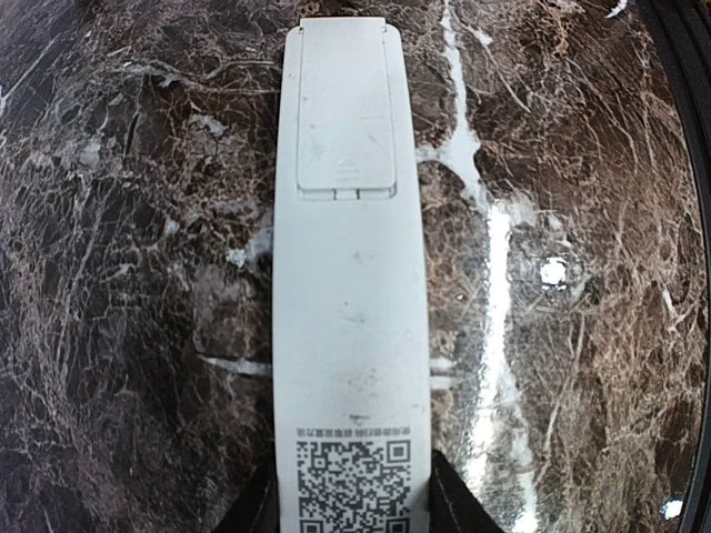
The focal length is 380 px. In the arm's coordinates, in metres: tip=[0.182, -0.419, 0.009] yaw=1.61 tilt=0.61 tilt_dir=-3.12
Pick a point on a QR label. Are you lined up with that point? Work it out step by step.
QR label: pixel (353, 483)
Where the gripper would land if lowered straight down: (355, 465)
Offset right in the picture: about -0.001 m
Offset up in the picture: about 0.003 m
Picture right, in the arm's axes = (cos(yaw), sin(yaw)) = (cos(1.61), sin(1.61)) = (-0.039, 0.999)
Picture up, in the arm's axes = (-sin(yaw), cos(yaw)) = (-0.999, -0.039)
Move = offset right * picture right + offset up * picture up = -0.001 * (-0.039, 0.999) + 0.003 * (-0.999, -0.039) = (-0.003, -0.001) m
Target = tip + move = (0.182, -0.419) + (-0.003, -0.001) = (0.179, -0.420) m
Distance to move = sqrt((-0.003)^2 + (-0.001)^2) = 0.003 m
Lined up (within 0.02 m)? 0.003 < 0.02, so yes
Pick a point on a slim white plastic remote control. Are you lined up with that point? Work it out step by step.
Slim white plastic remote control: pixel (351, 354)
Where the gripper would land if lowered straight down: (355, 465)
Offset right in the picture: about -0.001 m
Offset up in the picture: about 0.032 m
Picture right, in the arm's axes = (cos(yaw), sin(yaw)) = (cos(1.61), sin(1.61)) = (-0.039, 0.999)
Picture up, in the arm's axes = (-sin(yaw), cos(yaw)) = (-0.999, -0.039)
Move = offset right * picture right + offset up * picture up = -0.001 * (-0.039, 0.999) + 0.032 * (-0.999, -0.039) = (-0.032, -0.002) m
Target = tip + move = (0.182, -0.419) + (-0.032, -0.002) = (0.150, -0.421) m
Distance to move = sqrt((-0.032)^2 + (-0.002)^2) = 0.032 m
Lined up (within 0.02 m)? 0.032 >= 0.02, so no
